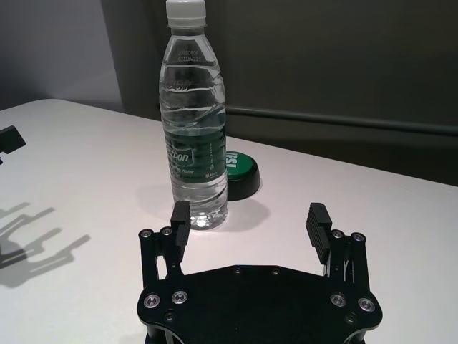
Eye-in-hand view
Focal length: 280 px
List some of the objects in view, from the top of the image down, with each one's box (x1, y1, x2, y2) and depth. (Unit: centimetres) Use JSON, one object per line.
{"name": "clear plastic water bottle", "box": [160, 0, 227, 229], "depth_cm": 24.2}
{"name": "green and black button", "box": [226, 151, 260, 201], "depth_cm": 37.1}

